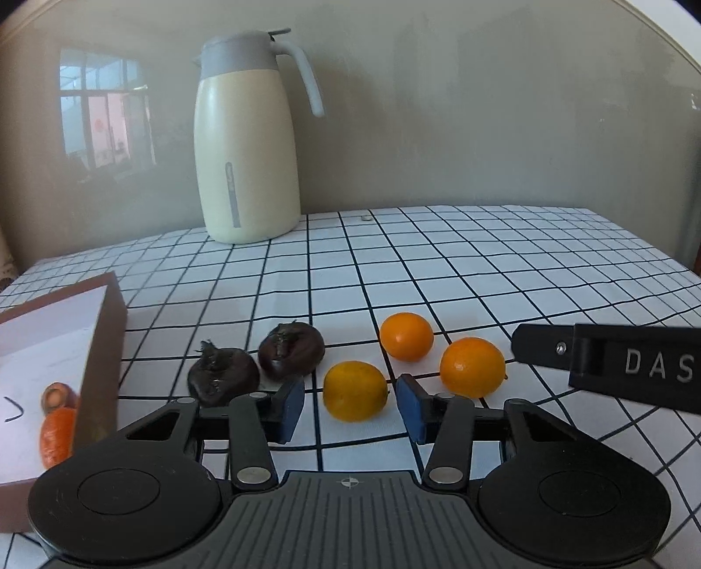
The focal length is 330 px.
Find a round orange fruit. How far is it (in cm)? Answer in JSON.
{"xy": [405, 332], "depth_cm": 19.1}
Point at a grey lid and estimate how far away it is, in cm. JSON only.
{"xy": [246, 50], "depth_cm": 27.5}
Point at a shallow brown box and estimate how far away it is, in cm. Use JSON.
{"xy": [69, 317], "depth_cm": 21.8}
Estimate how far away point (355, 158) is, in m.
0.458
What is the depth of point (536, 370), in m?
0.186
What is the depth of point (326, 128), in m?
0.429
